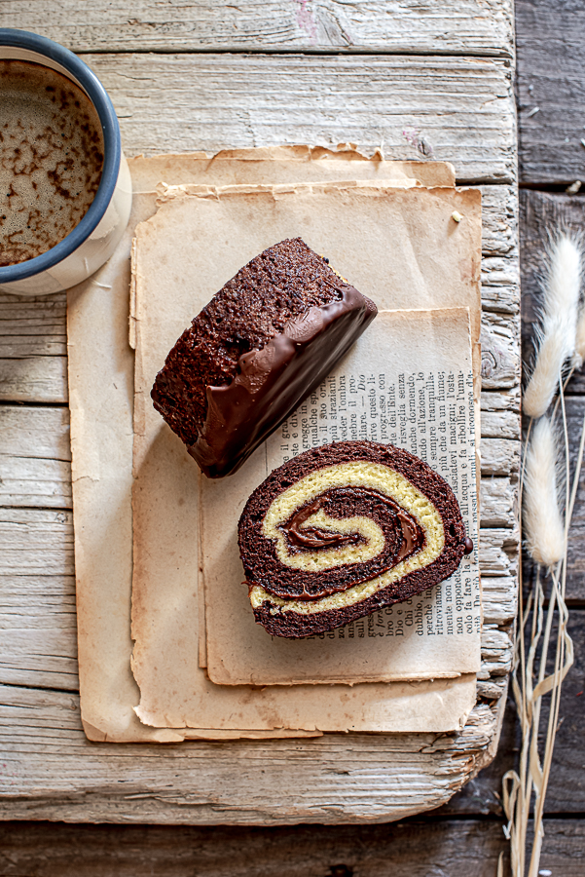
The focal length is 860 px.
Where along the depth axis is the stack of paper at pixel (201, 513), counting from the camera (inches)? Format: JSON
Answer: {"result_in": 13.0}
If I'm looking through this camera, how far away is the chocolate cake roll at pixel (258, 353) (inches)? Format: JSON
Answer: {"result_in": 11.0}
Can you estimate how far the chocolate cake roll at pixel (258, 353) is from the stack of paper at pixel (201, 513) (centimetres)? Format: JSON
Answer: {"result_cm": 7.8}
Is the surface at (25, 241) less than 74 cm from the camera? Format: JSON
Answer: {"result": true}
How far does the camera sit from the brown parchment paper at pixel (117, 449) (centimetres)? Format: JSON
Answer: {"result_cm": 33.2}
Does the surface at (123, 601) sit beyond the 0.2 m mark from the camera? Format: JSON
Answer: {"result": true}
